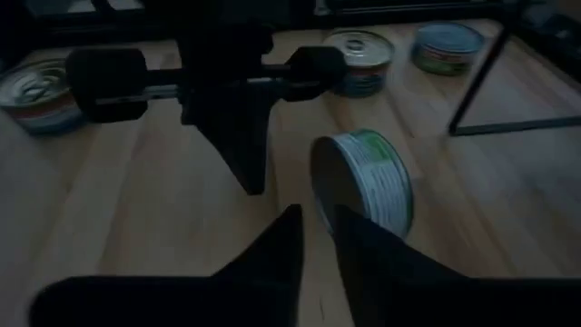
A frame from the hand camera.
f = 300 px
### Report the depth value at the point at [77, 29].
17.1 in.

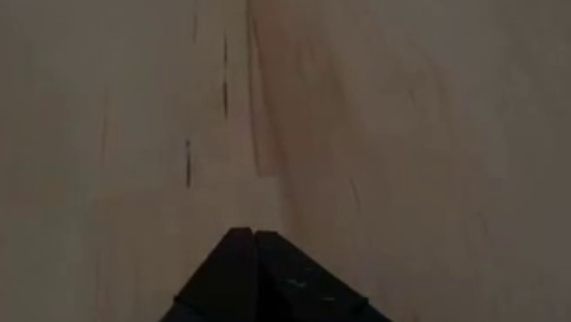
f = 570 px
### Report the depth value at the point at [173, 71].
6.1 in.

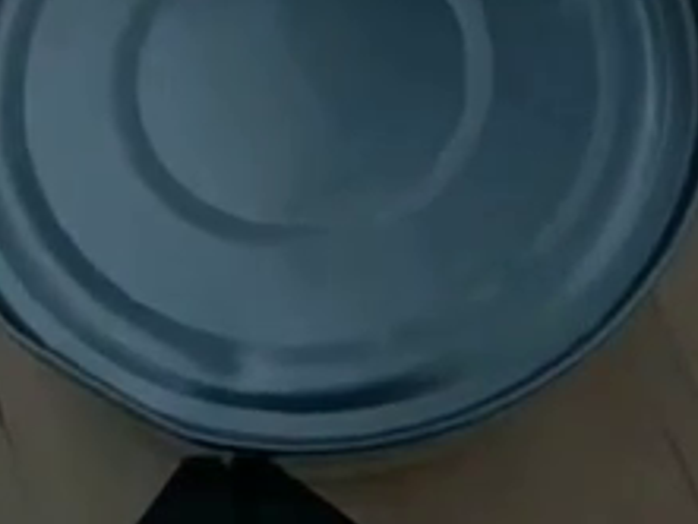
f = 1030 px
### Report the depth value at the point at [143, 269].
4.4 in.

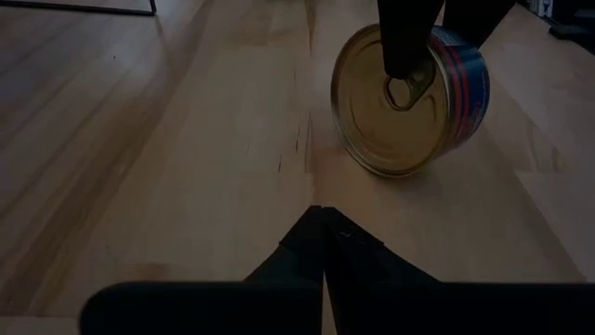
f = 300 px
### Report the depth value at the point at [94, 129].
8.2 in.

